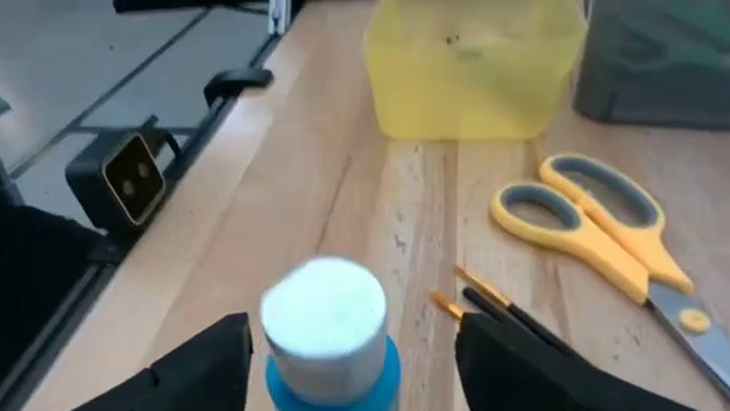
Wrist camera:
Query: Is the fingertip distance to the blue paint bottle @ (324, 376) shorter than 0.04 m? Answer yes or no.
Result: Yes
